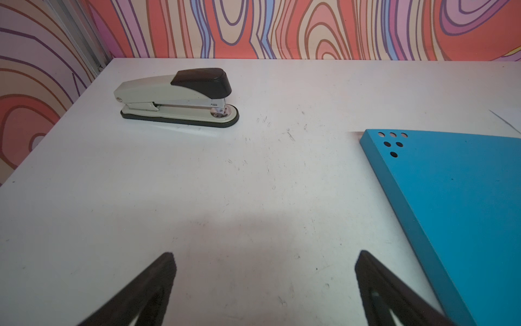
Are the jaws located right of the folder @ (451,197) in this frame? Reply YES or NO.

NO

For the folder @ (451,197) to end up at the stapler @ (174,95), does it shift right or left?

left

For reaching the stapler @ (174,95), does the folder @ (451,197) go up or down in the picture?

up

